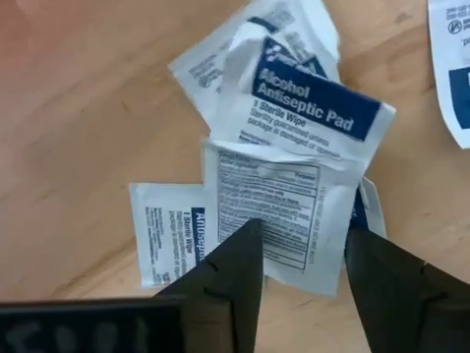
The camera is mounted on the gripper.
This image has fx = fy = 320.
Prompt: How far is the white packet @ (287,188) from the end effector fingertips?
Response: Approximately 2.0cm.

